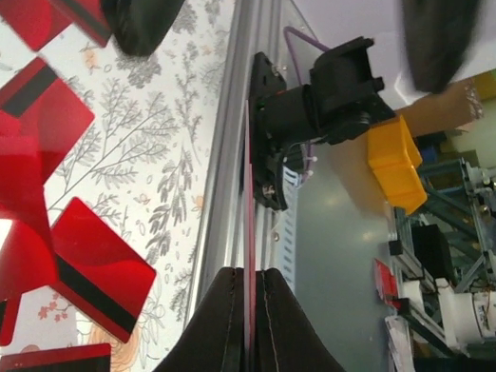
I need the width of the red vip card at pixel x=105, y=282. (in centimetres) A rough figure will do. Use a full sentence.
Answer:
The red vip card at pixel x=105, y=282 is approximately 5 centimetres in width.
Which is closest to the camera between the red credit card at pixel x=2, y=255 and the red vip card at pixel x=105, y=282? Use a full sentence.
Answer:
From the camera's viewpoint, the closer of the red credit card at pixel x=2, y=255 and the red vip card at pixel x=105, y=282 is the red credit card.
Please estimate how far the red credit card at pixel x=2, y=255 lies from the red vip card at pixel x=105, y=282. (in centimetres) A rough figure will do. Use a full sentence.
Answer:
The red credit card at pixel x=2, y=255 and the red vip card at pixel x=105, y=282 sit about 7 centimetres from each other.
